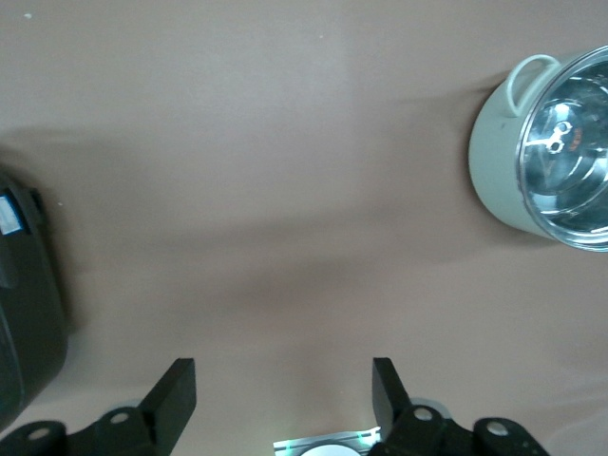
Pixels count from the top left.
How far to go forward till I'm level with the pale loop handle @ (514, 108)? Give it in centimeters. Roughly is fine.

28

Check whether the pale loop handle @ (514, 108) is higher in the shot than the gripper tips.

yes

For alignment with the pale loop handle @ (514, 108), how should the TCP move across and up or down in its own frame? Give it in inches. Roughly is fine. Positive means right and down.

[10, -7]

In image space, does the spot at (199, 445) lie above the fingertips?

no

